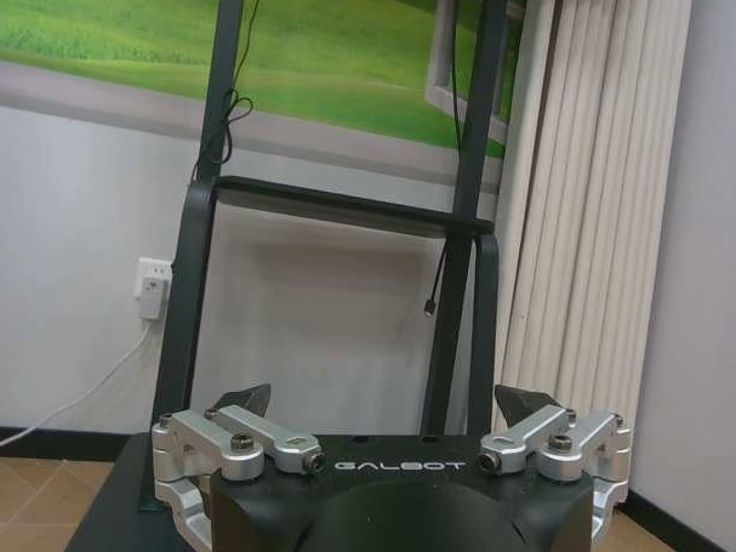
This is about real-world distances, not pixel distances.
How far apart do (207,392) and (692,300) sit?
105.4cm

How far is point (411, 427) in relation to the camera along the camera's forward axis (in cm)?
111.0

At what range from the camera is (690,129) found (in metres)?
1.064

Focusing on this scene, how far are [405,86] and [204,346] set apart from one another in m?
0.726

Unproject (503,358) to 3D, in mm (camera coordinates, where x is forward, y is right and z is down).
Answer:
(1008, 287, 176)

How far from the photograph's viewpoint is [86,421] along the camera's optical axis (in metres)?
0.967

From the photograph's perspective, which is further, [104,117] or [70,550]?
[104,117]

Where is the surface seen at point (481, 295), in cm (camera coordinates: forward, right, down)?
(86.5, 20.6, 3.6)

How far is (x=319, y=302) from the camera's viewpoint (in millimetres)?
1061

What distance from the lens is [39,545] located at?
2.281 ft

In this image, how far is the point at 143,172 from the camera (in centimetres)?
96.6

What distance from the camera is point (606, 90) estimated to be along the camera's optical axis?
1.025 metres

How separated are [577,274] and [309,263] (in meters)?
0.583

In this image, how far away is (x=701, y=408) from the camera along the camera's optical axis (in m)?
0.959

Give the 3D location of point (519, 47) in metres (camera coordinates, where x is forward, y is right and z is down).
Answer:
(1.083, 0.342, -0.516)

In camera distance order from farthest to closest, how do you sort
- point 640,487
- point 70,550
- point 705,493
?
point 640,487 → point 705,493 → point 70,550

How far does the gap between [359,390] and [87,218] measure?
2.235 feet

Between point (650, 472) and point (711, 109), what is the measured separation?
0.800 meters

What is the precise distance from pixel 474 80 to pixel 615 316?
59.4 centimetres

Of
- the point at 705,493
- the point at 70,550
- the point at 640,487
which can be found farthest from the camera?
the point at 640,487

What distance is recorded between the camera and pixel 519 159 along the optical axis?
1007 millimetres

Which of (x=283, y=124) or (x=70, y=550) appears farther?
(x=283, y=124)
